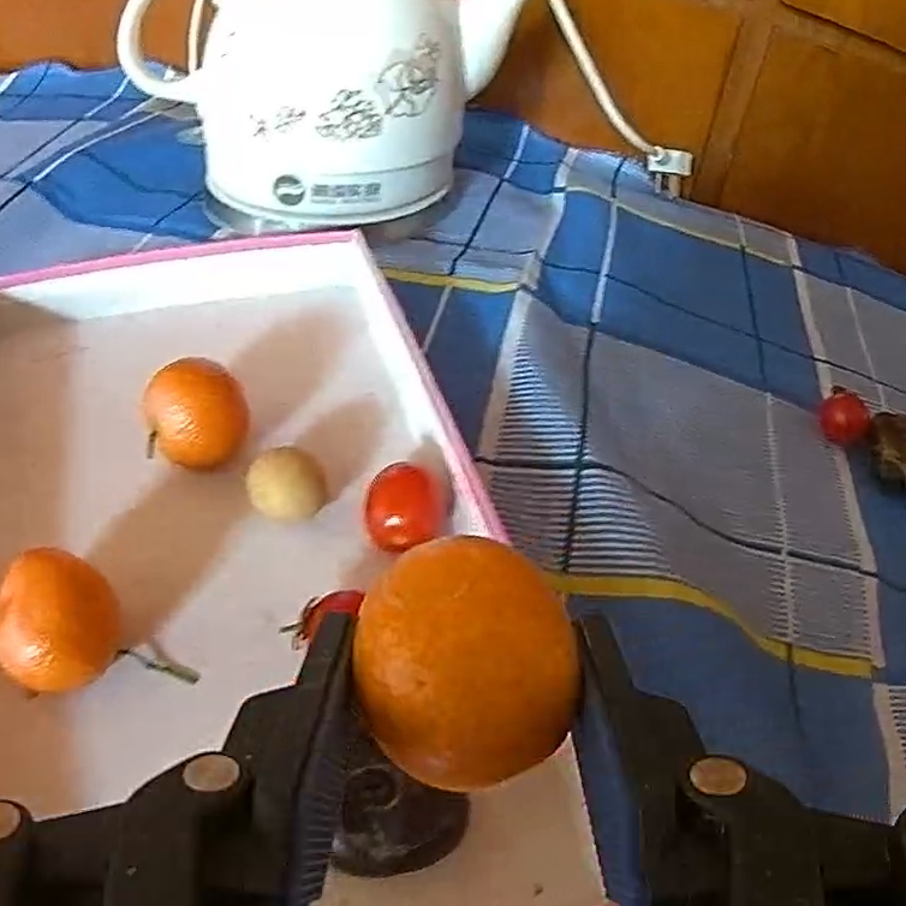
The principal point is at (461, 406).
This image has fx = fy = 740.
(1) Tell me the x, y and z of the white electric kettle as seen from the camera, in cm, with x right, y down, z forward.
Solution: -5.6, -18.2, 32.2
